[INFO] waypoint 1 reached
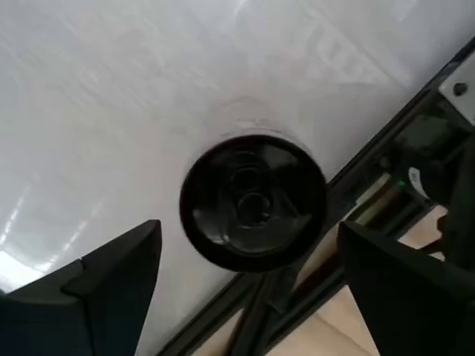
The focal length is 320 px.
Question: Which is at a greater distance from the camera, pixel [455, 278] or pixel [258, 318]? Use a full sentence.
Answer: Of pixel [455, 278] and pixel [258, 318], the more remote from the camera is pixel [258, 318].

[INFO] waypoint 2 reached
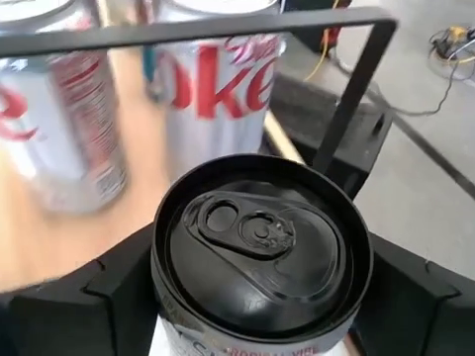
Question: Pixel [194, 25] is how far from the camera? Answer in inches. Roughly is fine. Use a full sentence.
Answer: Measured from the camera, pixel [194, 25] is 4 inches away.

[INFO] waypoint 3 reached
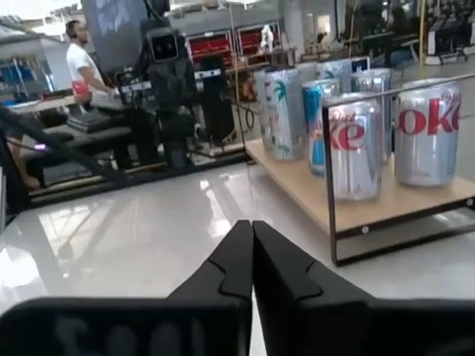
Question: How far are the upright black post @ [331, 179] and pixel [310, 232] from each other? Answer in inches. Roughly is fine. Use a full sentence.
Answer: The straight-line distance between the upright black post @ [331, 179] and pixel [310, 232] is 5 inches.

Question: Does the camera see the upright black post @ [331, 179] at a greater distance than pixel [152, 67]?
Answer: nope

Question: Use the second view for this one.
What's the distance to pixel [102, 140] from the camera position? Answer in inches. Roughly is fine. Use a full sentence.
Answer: The range from the camera to pixel [102, 140] is 7 inches.

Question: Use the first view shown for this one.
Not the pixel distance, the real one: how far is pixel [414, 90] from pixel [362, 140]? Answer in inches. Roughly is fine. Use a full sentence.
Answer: The estimated distance from pixel [362, 140] to pixel [414, 90] is 2 inches.

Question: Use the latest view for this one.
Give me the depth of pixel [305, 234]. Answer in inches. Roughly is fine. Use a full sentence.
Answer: The distance from the camera to pixel [305, 234] comes out to 18 inches.

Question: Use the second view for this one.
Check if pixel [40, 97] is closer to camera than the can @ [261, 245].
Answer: nope

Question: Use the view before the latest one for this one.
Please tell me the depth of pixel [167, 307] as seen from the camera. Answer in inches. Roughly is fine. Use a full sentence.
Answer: The distance from the camera to pixel [167, 307] comes out to 3 inches.

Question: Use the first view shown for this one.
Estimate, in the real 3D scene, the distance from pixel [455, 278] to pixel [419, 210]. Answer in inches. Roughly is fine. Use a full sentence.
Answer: The distance of pixel [455, 278] from pixel [419, 210] is about 9 inches.

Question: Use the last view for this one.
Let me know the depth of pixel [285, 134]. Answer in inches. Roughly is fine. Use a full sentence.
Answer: Looking through the camera, pixel [285, 134] is about 23 inches away.

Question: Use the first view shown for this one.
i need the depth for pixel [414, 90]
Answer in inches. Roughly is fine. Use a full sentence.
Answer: Seen from the camera, pixel [414, 90] lies at a depth of 9 inches.

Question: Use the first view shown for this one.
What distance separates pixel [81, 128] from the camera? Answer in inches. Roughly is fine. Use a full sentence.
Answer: Along the camera's viewing axis, pixel [81, 128] is 9 inches out.

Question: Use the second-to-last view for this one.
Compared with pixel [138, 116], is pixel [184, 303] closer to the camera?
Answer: yep

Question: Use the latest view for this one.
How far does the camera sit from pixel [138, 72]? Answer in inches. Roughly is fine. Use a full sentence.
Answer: Pixel [138, 72] has a depth from the camera of 21 inches.

